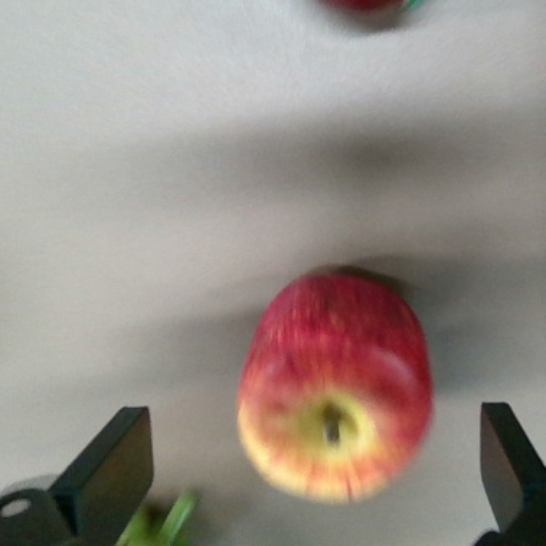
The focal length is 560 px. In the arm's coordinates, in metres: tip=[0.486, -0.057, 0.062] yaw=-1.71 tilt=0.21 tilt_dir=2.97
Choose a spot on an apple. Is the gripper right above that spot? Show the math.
Apple: pixel (337, 385)
Where the gripper would land: (321, 399)
Offset right in the image ≈ 0.005 m
Offset up in the image ≈ 0.005 m
Image right, in the arm's axes = (cos(yaw), sin(yaw)) = (cos(-1.71), sin(-1.71)) = (-0.139, -0.990)
Image up, in the arm's axes = (-sin(yaw), cos(yaw)) = (0.990, -0.139)
Move = offset right × image right + offset up × image up = 0.005 × (-0.139, -0.990) + 0.005 × (0.990, -0.139) = (0.004, -0.006) m
Goal = tip + move = (0.486, -0.057) + (0.004, -0.006) = (0.490, -0.063) m
Length of the move = √(0.004² + (-0.006)²) = 0.007 m
Lined up (within 0.02 m)? 0.007 < 0.02, so yes
